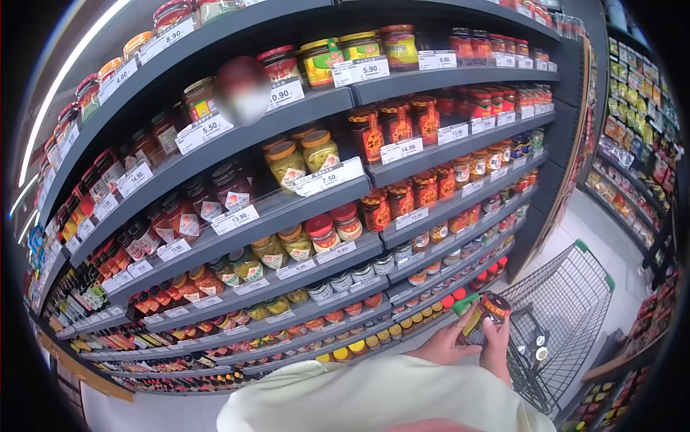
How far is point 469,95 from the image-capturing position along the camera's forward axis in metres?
0.480

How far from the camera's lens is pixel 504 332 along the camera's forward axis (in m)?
0.281

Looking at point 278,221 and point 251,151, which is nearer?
point 251,151

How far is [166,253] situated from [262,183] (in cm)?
28.2

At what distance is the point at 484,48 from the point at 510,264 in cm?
133.3

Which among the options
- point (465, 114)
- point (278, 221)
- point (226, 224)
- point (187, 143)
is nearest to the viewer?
point (187, 143)

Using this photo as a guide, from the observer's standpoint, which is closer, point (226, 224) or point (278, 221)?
point (226, 224)

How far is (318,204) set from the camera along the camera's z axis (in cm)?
48.8

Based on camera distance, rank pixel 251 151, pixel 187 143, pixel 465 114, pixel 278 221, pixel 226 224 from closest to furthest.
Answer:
pixel 187 143, pixel 226 224, pixel 251 151, pixel 278 221, pixel 465 114

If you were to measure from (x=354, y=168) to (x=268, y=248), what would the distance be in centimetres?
27.8

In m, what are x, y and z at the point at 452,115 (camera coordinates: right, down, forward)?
(0.299, -0.282, 0.570)

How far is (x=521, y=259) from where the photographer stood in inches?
43.53

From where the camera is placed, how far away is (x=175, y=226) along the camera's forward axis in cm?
35.4

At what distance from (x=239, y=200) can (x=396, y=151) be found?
322mm

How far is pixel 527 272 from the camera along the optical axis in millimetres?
1318

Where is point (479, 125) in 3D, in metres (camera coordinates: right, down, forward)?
(0.325, -0.215, 0.466)

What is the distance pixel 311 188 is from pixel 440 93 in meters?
0.452

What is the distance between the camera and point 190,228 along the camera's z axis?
37.8 centimetres

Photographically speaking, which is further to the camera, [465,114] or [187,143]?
[465,114]

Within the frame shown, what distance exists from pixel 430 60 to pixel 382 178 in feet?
0.860

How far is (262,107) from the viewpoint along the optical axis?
28.6 centimetres

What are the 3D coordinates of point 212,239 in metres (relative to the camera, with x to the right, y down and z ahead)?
(-0.285, 0.059, 0.384)

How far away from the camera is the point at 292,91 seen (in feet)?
0.960
